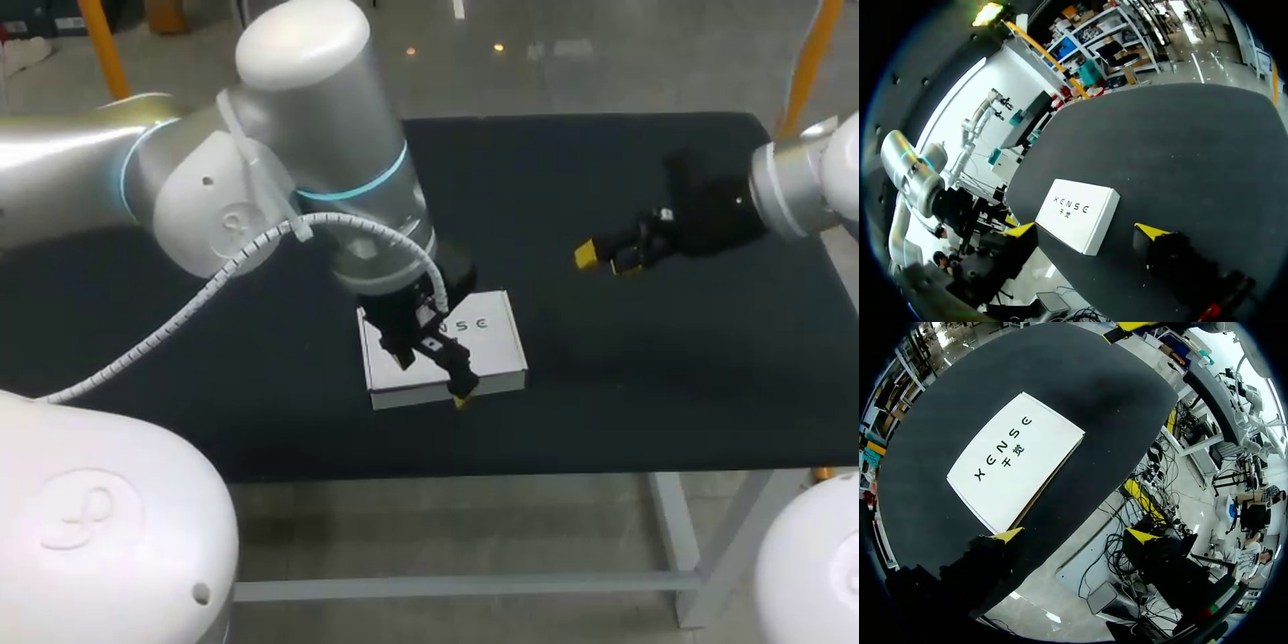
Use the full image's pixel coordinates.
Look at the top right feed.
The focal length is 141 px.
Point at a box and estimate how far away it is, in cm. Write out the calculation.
Position in the image: (1078, 212)
Edge pixels: (1063, 243), (1090, 184)
Size in pixels = √((1090 - 1063)² + (243 - 184)²) = 65 px
Real size ≈ 14.7 cm
Distance = focal length · real size / size in pixels = 141 · 14.7 / 65 = 31.9 cm
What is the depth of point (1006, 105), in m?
1.309
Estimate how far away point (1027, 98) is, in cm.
298.3
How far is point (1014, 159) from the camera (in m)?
3.004
